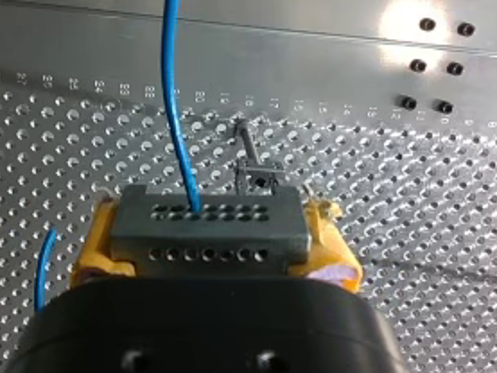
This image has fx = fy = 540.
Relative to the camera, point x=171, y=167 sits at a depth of 475 mm.
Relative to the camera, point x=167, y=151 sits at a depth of 469 mm.
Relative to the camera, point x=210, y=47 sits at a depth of 440 mm.
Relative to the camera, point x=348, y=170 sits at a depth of 488 mm.
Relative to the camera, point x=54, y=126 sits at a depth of 452 mm.
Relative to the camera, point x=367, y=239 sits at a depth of 514 mm.
